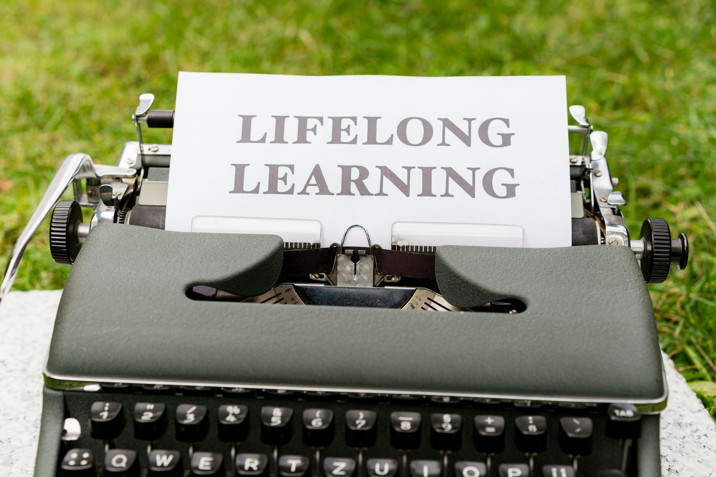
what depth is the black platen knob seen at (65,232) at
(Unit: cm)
The camera is 54.2 cm from the black platen knob seen at (65,232).
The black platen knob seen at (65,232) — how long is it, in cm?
Around 3.4 cm long.
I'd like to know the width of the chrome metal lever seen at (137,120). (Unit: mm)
Just about 9 mm.
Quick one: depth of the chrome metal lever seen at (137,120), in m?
0.594 m from the camera.
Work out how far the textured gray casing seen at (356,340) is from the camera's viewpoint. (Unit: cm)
It's roughly 47.5 cm from the lens.
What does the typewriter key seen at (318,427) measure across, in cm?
The typewriter key seen at (318,427): about 1.3 cm.
